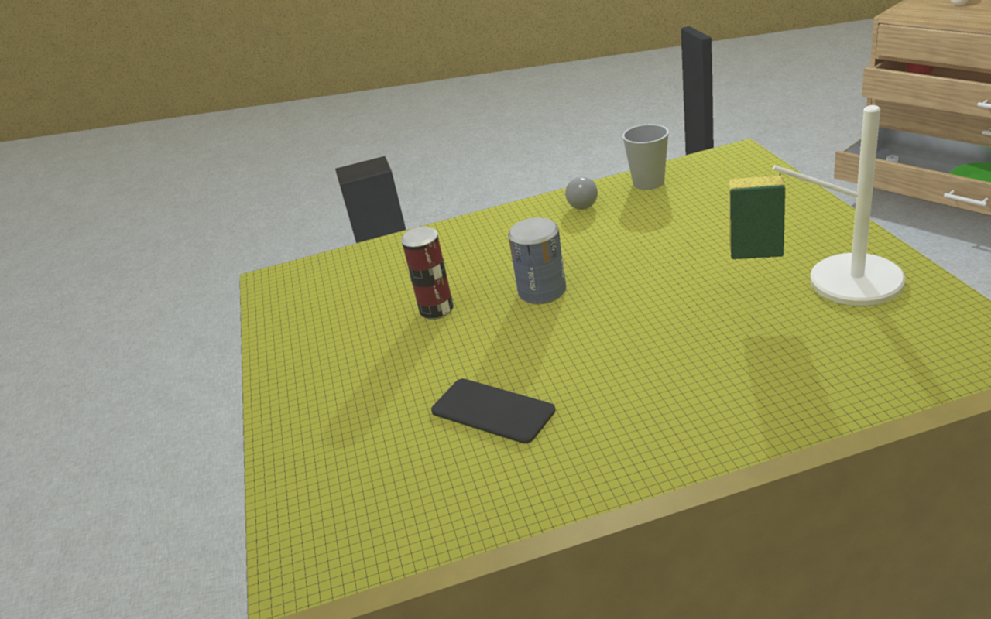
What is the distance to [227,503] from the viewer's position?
212.2 cm

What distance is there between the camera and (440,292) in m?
1.256

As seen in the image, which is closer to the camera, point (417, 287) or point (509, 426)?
point (509, 426)

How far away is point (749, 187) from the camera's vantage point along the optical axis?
1107 mm

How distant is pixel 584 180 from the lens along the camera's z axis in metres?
1.464

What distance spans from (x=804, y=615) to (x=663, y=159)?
0.916 metres

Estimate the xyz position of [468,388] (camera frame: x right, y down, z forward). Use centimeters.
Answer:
(-3.5, 10.3, 112.0)

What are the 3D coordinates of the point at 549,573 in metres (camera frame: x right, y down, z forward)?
(0.039, 0.193, 0.624)

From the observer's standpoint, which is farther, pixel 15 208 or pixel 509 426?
pixel 15 208

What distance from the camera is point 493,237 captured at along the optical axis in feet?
4.796

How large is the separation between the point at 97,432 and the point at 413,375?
165.9cm

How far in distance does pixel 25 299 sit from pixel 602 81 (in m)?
2.687

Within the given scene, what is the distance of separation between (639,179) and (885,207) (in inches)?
64.22

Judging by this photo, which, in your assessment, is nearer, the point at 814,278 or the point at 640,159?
the point at 814,278

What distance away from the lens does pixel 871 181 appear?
3.595 ft

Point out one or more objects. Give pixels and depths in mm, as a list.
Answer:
- sponge (756,217): 1124 mm
- phone (494,410): 1075 mm

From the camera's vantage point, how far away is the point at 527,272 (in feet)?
4.066

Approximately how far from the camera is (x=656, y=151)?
1469 mm
